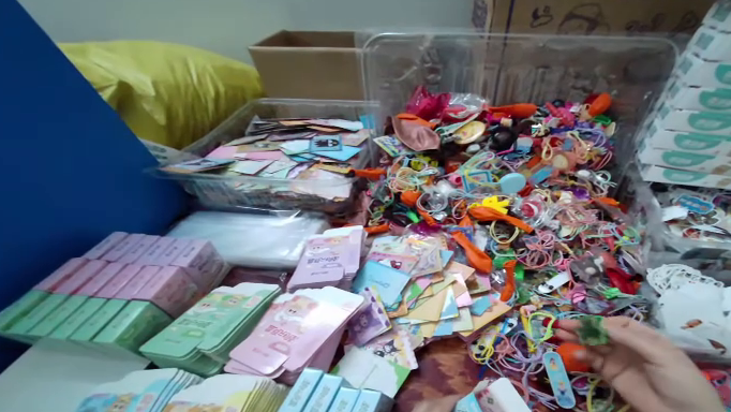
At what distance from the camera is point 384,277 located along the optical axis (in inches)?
17.89

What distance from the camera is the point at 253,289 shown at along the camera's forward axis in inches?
18.33

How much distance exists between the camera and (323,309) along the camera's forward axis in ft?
1.34

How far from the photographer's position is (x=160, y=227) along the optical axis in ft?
2.19

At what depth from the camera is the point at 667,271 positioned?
37.8 cm

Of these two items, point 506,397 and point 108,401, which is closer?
point 506,397

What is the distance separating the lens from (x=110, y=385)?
0.38 m

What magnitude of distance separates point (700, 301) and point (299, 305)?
506mm

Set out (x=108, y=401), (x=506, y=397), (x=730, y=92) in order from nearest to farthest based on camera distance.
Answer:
(x=506, y=397), (x=108, y=401), (x=730, y=92)

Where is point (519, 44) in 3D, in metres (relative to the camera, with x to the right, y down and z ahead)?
(0.258, -0.345, 0.614)

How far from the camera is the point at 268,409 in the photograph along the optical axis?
0.31m

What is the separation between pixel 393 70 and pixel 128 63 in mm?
549

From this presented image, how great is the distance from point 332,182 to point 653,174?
0.52 m

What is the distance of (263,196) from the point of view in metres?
0.68

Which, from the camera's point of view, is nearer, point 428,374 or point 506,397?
point 506,397

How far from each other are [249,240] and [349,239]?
19.3 cm

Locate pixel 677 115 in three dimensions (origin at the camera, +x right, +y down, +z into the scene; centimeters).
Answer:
(41.3, -16.2, 43.1)

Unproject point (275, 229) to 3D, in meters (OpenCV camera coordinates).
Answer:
(-0.154, 0.061, 0.636)

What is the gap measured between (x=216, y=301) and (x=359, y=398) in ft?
0.84

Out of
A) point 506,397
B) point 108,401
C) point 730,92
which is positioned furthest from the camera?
point 730,92

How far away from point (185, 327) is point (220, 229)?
0.28 m

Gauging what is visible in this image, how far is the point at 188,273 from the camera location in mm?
490
